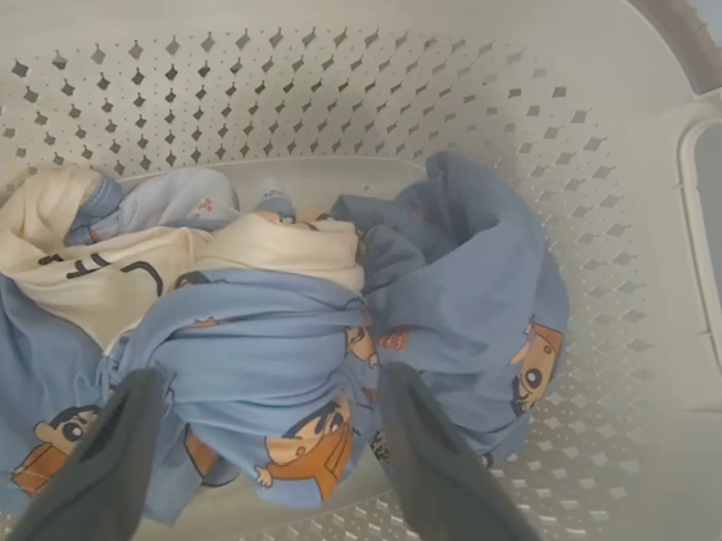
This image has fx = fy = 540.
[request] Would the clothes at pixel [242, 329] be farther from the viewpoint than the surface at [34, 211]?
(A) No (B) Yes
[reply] A
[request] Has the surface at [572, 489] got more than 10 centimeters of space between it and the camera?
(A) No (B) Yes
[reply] B
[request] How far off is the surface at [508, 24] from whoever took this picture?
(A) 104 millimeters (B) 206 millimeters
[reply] B
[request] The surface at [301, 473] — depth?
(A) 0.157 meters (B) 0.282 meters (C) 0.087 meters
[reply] A
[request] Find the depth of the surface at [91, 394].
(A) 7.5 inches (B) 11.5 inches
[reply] A
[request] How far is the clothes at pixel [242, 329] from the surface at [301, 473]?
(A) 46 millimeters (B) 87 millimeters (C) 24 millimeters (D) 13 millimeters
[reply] A
